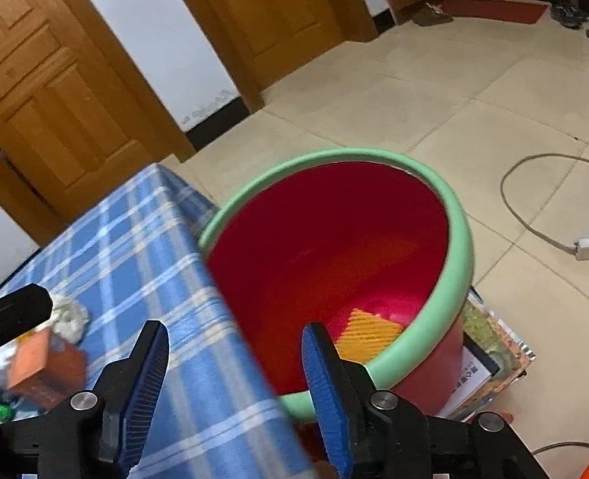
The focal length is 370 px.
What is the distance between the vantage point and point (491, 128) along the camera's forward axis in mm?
1071

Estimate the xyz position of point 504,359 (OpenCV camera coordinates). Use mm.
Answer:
(262, 143, 378)

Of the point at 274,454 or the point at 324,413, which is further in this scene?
the point at 274,454

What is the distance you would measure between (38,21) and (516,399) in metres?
2.274

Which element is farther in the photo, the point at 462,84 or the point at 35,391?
the point at 462,84

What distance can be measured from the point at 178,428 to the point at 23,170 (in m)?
2.093

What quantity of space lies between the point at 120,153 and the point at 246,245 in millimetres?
1776

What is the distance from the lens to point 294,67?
207.4cm

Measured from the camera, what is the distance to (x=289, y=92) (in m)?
1.886

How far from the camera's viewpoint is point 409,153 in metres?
1.159

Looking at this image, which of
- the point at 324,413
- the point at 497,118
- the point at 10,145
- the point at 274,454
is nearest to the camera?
the point at 324,413

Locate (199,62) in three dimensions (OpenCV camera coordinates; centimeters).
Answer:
(-44.0, -86.9, 160.7)

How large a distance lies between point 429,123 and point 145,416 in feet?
4.389

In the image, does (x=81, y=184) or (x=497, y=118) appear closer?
(x=497, y=118)

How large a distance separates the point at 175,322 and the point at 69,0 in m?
1.682

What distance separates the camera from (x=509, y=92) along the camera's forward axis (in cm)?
115.6

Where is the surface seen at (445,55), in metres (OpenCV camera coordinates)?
(0.771, -0.883, 1.536)

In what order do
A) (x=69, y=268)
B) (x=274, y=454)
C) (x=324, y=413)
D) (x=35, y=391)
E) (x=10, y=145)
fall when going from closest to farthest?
(x=324, y=413), (x=274, y=454), (x=35, y=391), (x=69, y=268), (x=10, y=145)

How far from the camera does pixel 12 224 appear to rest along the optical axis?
4.845 ft

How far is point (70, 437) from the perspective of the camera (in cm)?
5.7

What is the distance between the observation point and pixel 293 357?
0.451 meters

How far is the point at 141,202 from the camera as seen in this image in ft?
1.340

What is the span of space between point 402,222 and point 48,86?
1.912 m
